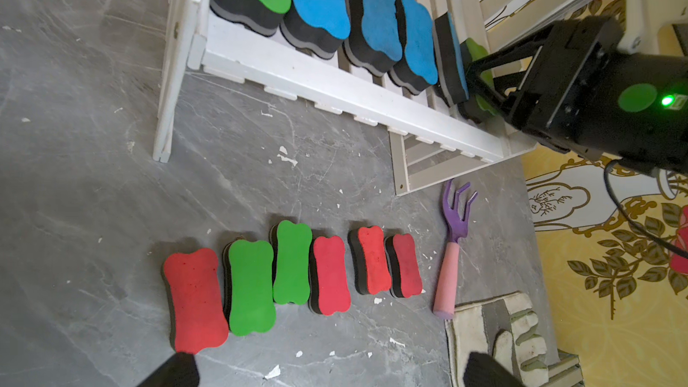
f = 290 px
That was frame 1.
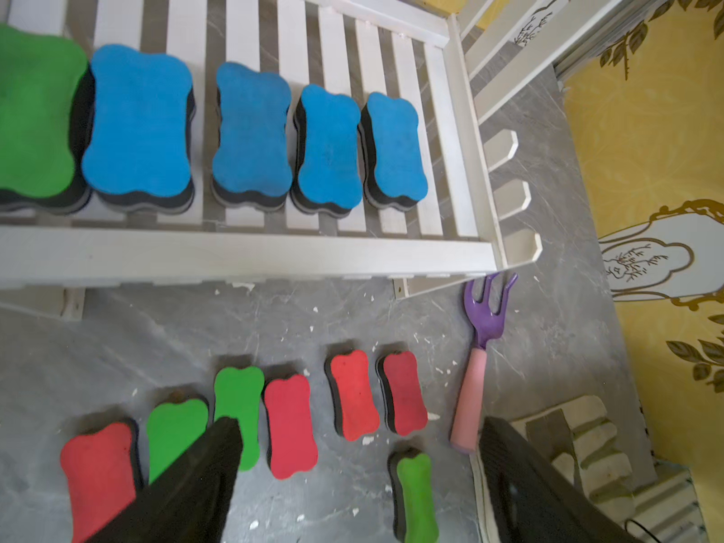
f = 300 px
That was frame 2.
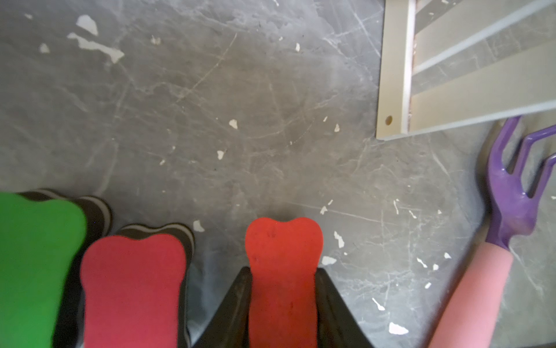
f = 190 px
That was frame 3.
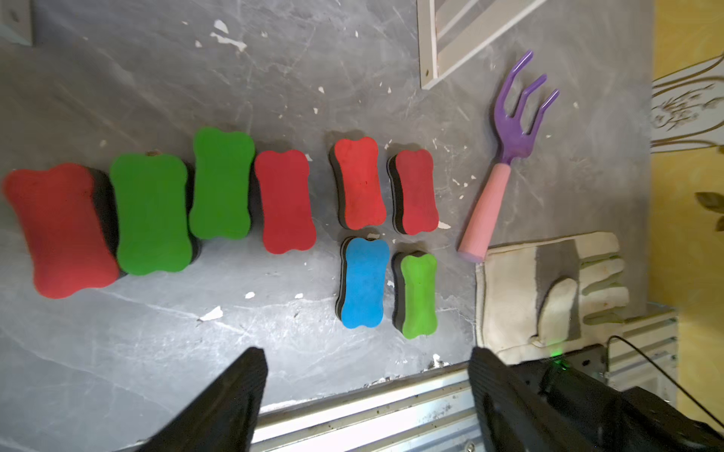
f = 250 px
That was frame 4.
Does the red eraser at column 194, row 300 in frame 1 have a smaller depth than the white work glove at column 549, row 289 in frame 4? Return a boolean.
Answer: true
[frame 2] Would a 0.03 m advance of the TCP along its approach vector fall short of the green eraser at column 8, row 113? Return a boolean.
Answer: true
